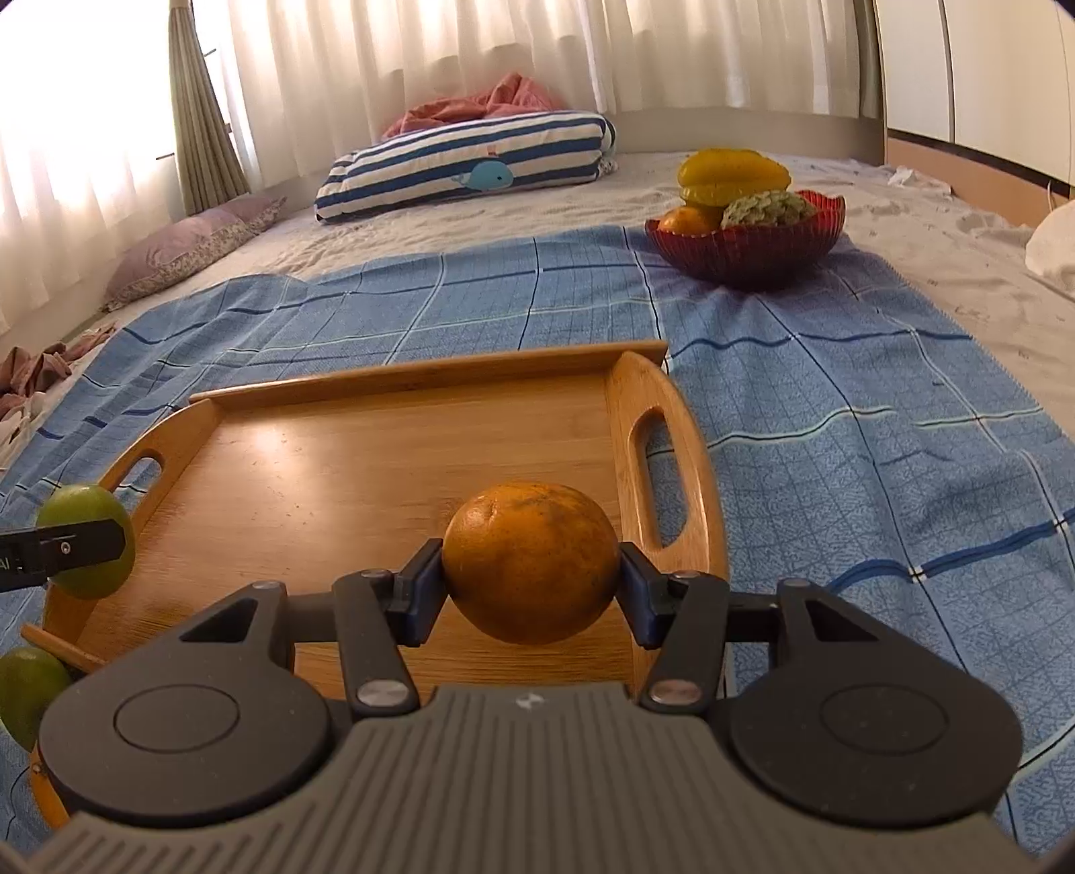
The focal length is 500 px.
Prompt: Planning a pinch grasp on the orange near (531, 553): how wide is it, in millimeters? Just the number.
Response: 44

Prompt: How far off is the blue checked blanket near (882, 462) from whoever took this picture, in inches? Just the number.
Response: 8.4

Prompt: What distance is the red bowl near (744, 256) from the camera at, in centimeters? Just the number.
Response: 39.9

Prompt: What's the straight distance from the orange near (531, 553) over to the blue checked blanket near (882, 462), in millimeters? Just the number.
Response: 207

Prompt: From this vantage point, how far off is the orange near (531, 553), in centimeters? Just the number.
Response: 11.5

